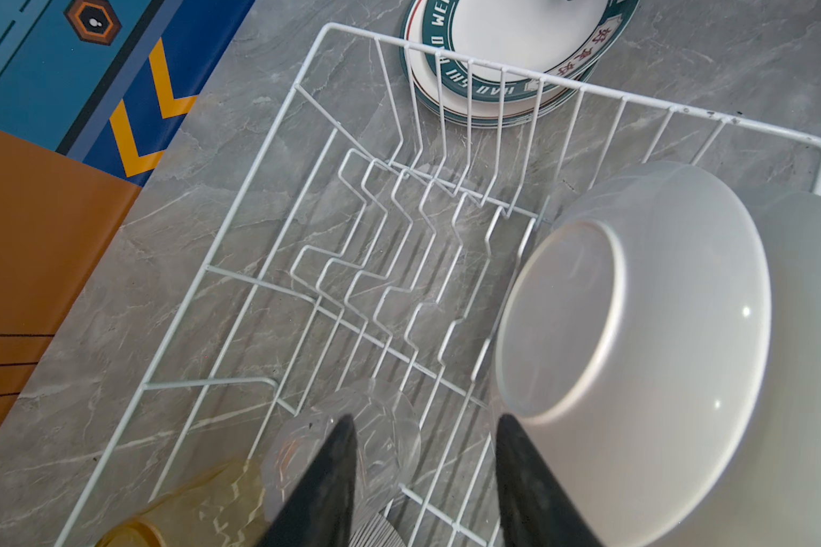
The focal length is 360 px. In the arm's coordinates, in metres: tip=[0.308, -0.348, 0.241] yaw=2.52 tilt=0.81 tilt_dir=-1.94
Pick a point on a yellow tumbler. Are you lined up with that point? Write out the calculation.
Yellow tumbler: pixel (192, 517)
Going straight down, the gripper lands at: (489, 381)
Gap right in the picture ≈ -0.199 m
Gap up in the picture ≈ -0.078 m
Picture right, in the arm's axes = (cos(yaw), sin(yaw)) = (cos(2.52), sin(2.52)) = (-0.813, 0.582)
Picture up, in the arm's axes = (-sin(yaw), cos(yaw)) = (-0.582, -0.813)
Move = gap right × picture right + gap up × picture up = -0.199 × (-0.813, 0.582) + (-0.078) × (-0.582, -0.813) = (0.207, -0.052) m
Goal = tip + move = (0.308, -0.348) + (0.207, -0.052) = (0.515, -0.400) m
Distance to move = √(0.207² + (-0.052)²) = 0.213 m
Lined up (within 0.02 m)? 0.213 ≥ 0.02, so no
